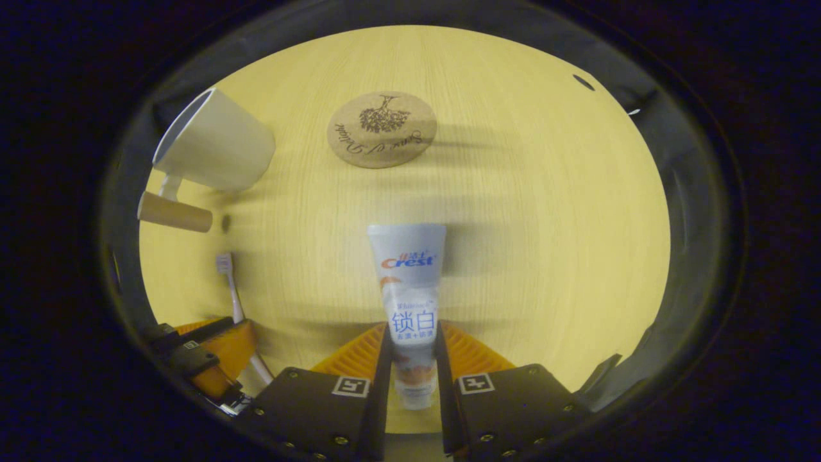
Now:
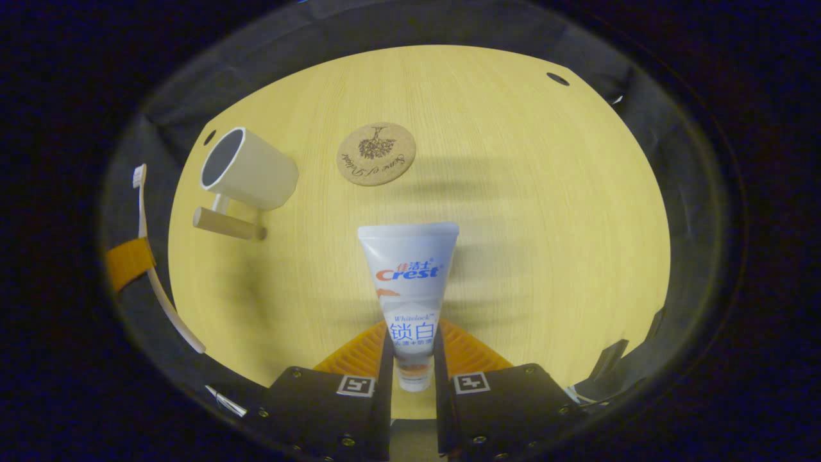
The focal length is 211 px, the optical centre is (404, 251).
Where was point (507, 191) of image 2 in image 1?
[541, 195]
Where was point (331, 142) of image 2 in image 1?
[324, 110]
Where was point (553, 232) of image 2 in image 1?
[580, 249]
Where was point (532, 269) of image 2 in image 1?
[555, 289]
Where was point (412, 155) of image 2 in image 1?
[431, 133]
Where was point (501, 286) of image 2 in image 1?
[521, 309]
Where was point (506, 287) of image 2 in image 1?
[526, 310]
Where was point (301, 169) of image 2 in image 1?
[281, 141]
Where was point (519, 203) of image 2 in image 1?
[552, 211]
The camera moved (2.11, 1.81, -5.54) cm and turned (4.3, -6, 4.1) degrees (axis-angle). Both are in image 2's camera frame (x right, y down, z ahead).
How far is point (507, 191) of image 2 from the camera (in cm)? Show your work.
Same point in image 1: (541, 195)
Lens distortion: too large to triangulate
Estimated depth ≈ 19.6 cm
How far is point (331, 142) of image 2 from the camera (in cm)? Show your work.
Same point in image 1: (324, 110)
Lens distortion: too large to triangulate
Estimated depth ≈ 23.1 cm
